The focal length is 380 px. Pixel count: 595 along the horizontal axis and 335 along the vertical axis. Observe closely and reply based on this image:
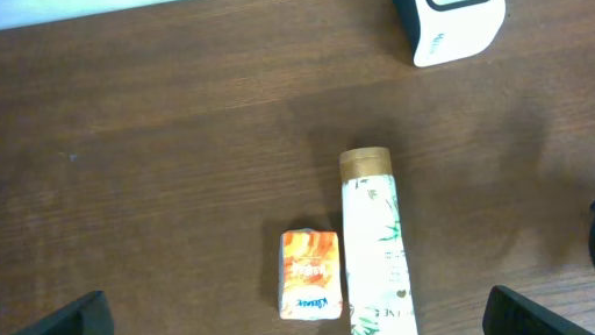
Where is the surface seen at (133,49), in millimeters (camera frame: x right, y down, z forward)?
(-185, -133, 428)

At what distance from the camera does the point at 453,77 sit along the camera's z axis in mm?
420

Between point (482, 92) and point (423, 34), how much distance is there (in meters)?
0.103

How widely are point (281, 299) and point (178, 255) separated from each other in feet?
0.364

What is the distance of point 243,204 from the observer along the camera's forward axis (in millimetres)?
378

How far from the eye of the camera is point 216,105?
40.9 centimetres

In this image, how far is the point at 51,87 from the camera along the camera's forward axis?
0.414 meters

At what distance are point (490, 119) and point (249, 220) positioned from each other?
10.99 inches

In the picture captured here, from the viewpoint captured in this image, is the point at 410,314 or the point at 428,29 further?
the point at 428,29

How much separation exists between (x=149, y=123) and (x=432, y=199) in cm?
30.6

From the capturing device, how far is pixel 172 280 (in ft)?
1.173

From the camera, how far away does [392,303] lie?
0.314m

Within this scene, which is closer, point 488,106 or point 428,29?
point 428,29

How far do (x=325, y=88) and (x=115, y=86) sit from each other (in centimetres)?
23.0

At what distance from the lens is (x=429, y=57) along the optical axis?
406 millimetres

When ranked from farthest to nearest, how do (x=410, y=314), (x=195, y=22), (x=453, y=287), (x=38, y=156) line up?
(x=195, y=22), (x=38, y=156), (x=453, y=287), (x=410, y=314)

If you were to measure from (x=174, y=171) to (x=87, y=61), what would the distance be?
0.168 m

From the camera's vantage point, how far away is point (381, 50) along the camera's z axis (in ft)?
1.406

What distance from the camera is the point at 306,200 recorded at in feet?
1.246

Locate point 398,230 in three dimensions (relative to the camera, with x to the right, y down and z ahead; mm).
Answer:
(88, 56, 329)

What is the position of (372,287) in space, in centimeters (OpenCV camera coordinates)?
(6.4, 10.3, 32.0)

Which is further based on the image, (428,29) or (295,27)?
(295,27)

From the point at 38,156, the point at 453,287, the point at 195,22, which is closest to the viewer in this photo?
the point at 453,287
